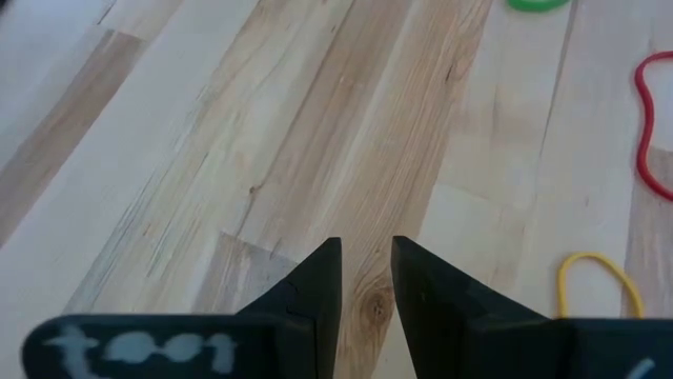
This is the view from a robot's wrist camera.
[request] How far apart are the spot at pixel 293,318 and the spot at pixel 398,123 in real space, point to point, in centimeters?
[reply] ~13.3 centimeters
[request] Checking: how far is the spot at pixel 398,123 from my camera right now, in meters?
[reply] ~0.173 meters
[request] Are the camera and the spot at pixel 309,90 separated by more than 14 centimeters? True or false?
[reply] true
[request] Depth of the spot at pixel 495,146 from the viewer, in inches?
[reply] ~6.6 inches
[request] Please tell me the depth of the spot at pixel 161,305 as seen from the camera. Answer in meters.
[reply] ~0.145 meters
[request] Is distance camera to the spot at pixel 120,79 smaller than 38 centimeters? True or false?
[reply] true
